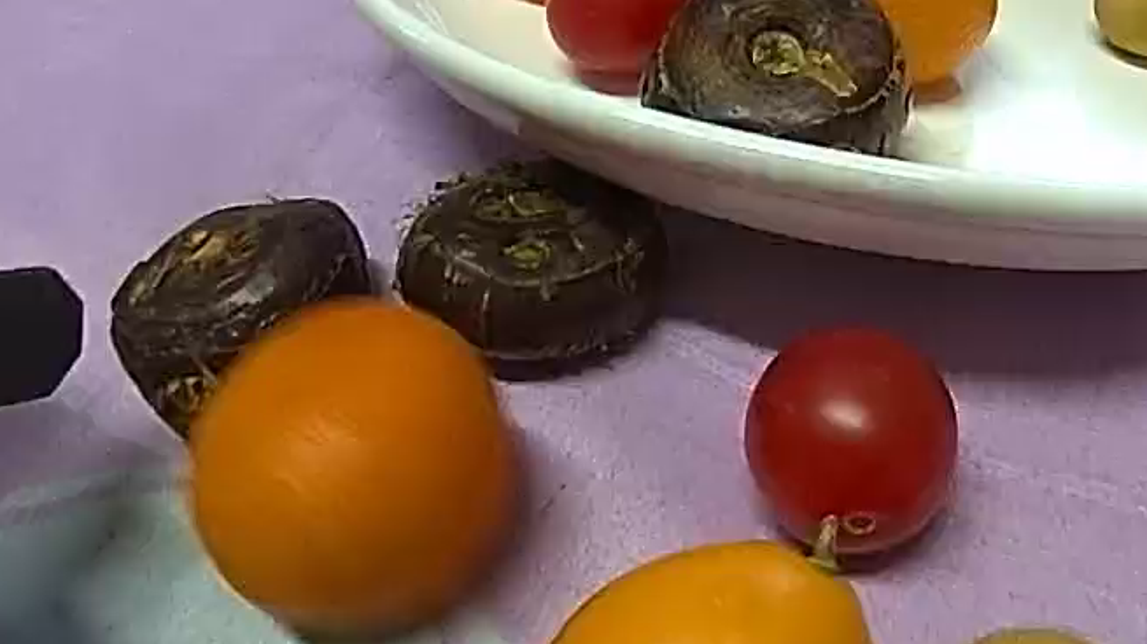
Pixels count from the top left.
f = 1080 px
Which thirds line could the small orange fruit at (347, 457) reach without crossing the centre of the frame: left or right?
left
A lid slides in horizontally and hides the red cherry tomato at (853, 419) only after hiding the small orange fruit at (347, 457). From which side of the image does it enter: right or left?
left
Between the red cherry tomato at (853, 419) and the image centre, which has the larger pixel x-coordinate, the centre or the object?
the object
